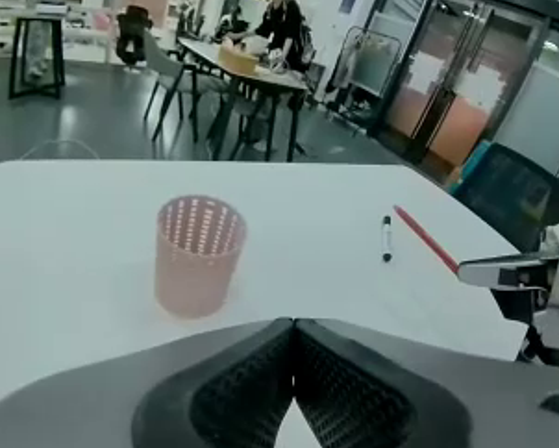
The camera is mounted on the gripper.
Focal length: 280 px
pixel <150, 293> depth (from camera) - 29 cm
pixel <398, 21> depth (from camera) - 340 cm
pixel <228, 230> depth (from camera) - 29 cm
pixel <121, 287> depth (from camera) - 28 cm
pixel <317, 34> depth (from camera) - 425 cm
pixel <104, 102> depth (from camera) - 226 cm
